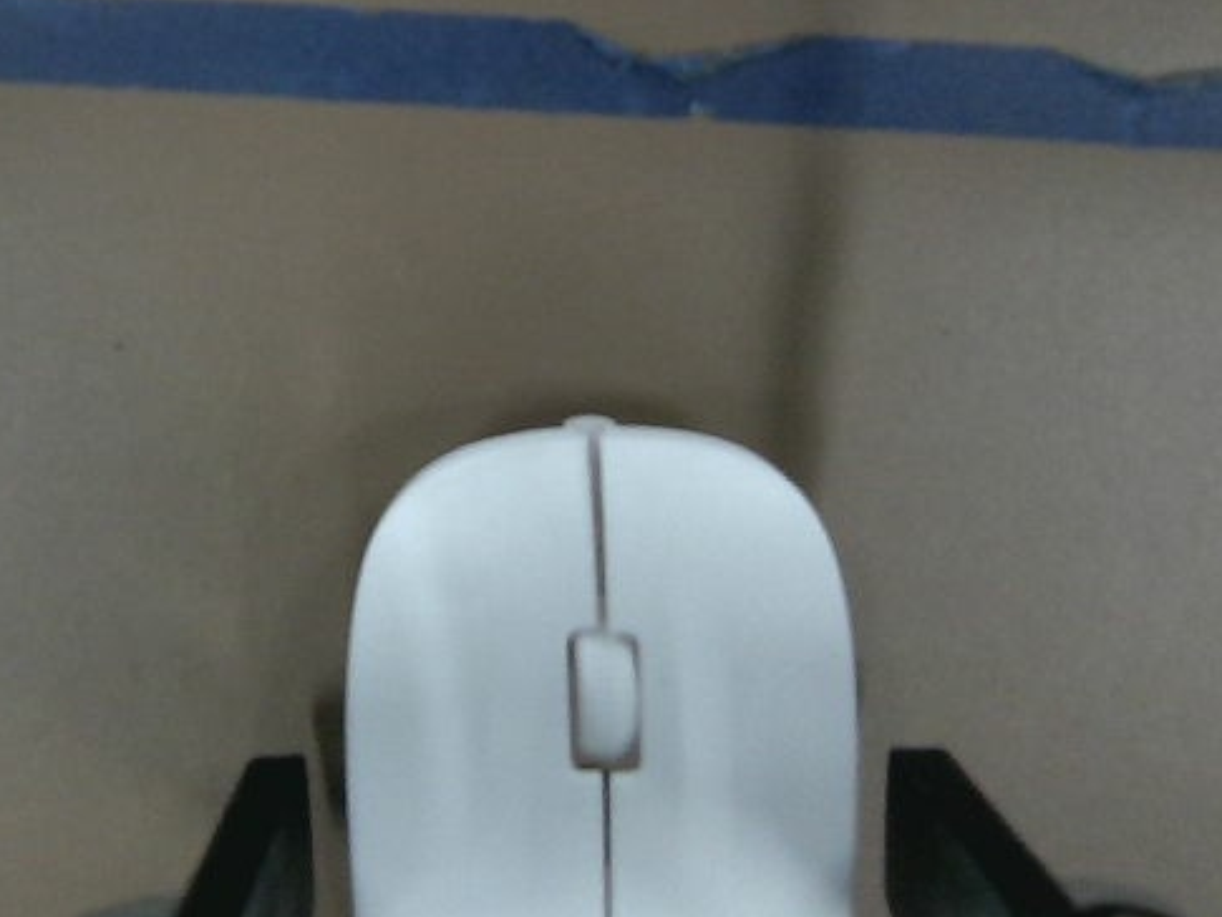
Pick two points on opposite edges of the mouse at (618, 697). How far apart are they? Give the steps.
Real size ≈ 5.6 cm
Edges: (346, 697), (855, 697)
Apparent size = 855 - 346 = 509 px
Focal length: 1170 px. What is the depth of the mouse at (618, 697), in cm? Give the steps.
Distance = focal length · real size / apparent size = 1170 · 5.6 / 509 = 12.9 cm
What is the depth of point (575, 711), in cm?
12.5
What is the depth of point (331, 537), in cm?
14.4
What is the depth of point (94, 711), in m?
0.150
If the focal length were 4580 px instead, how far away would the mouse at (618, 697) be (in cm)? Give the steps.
Distance = focal length · real size / apparent size = 4580 · 5.6 / 509 = 50.4 cm
